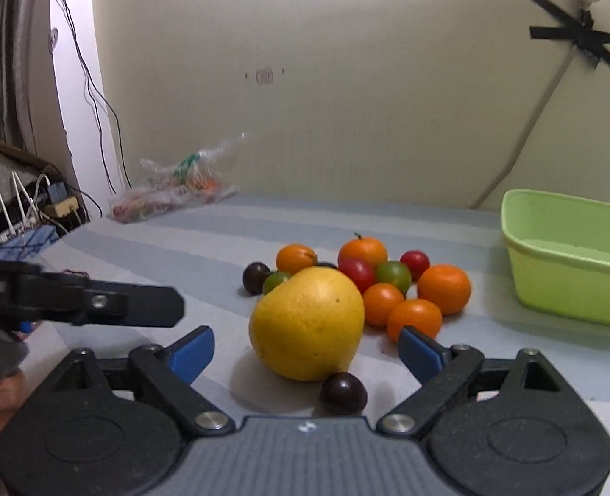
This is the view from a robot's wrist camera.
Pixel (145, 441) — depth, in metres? 0.045 m
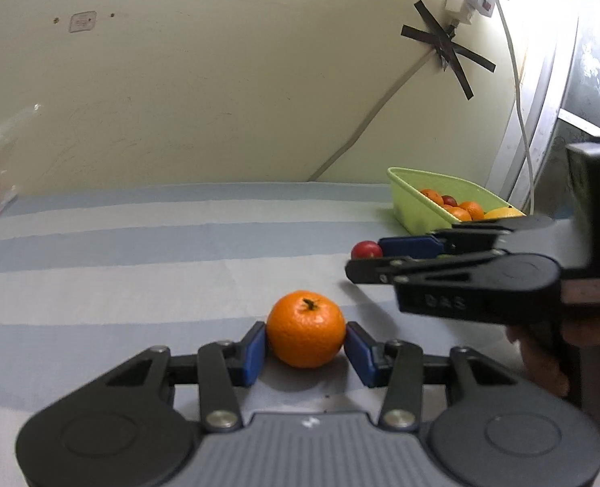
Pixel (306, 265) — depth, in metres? 0.240 m
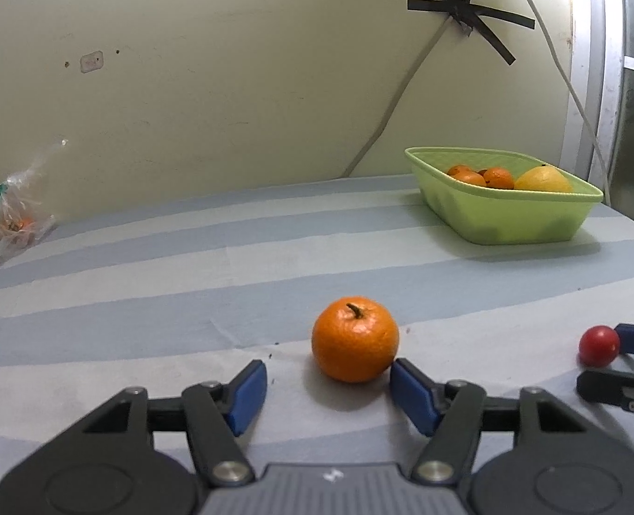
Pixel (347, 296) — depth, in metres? 0.222 m
